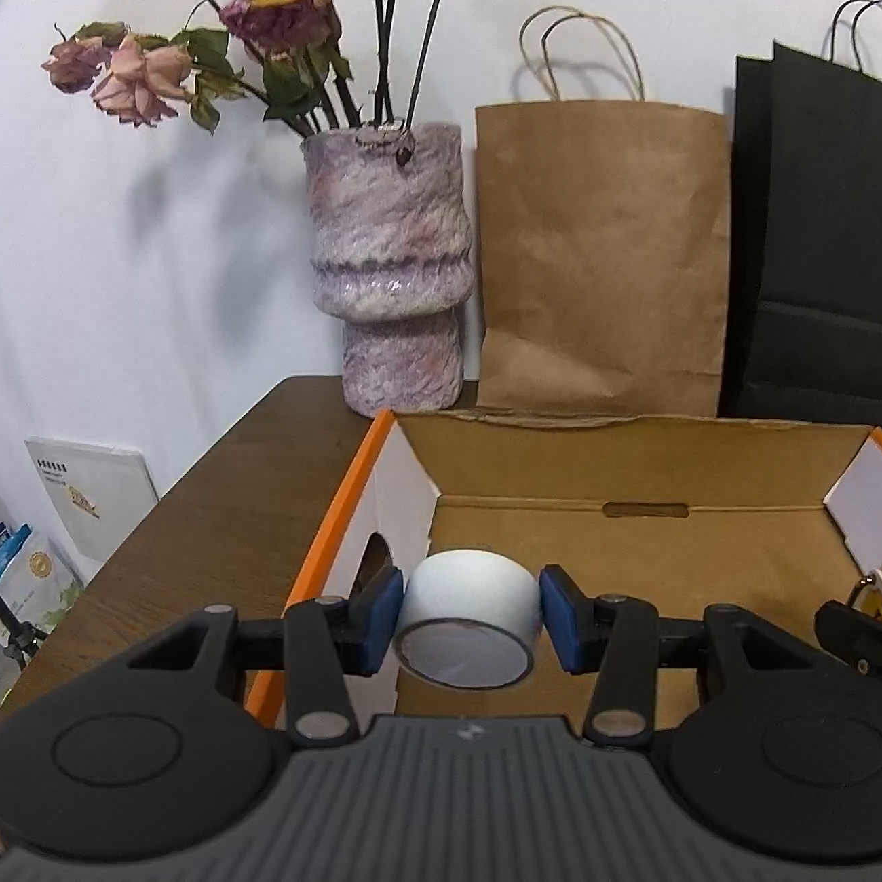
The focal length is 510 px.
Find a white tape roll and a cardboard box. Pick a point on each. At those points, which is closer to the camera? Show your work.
White tape roll: pixel (469, 614), depth ≈ 12.4 cm
Cardboard box: pixel (684, 515), depth ≈ 30.2 cm
Comparison: 12.4 < 30.2
Answer: white tape roll
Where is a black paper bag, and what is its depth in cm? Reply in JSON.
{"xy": [869, 200], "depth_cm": 24.4}
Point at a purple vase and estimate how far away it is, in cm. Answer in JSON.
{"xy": [391, 258], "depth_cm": 33.0}
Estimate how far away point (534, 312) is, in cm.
39.8
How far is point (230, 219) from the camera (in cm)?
45.7
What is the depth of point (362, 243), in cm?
32.4
